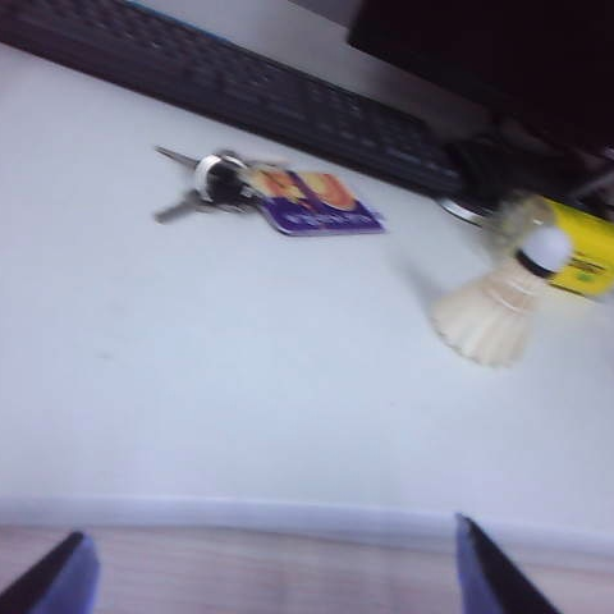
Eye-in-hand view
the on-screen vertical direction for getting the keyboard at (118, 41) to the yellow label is down
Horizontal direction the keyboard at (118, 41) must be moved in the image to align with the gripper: right.
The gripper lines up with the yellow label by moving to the right.
